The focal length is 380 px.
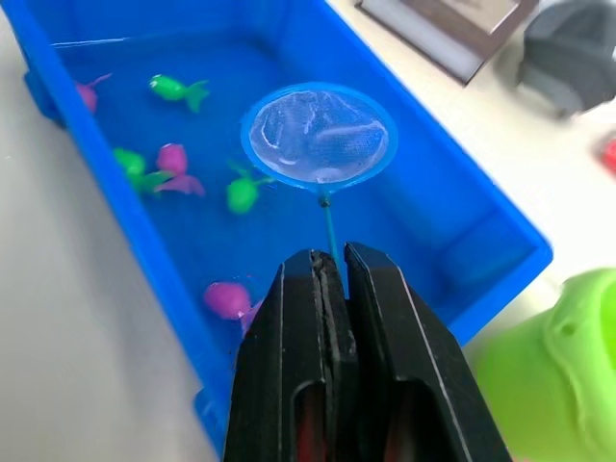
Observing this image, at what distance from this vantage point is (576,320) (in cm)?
16.6

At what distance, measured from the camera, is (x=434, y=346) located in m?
0.060

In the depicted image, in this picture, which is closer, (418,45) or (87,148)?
(87,148)

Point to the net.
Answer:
[320,134]

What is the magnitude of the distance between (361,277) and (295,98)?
14.5 cm

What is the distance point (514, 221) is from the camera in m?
0.222

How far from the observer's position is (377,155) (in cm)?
18.2

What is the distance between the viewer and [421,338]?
6.1cm

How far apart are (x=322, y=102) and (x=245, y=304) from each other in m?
0.113

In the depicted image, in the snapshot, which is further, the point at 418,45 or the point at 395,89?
the point at 418,45

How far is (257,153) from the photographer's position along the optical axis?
0.590 feet

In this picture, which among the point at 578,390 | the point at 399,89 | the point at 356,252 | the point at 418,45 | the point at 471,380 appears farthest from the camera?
the point at 418,45

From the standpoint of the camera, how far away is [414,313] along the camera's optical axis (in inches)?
2.57

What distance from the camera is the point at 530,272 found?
208 millimetres

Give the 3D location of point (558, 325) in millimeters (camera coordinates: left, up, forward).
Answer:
(-116, -46, 173)

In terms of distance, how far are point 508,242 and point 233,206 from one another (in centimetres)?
16.9

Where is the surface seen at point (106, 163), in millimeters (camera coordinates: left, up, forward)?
(87, 28, 161)

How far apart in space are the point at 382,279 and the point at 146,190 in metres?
0.186
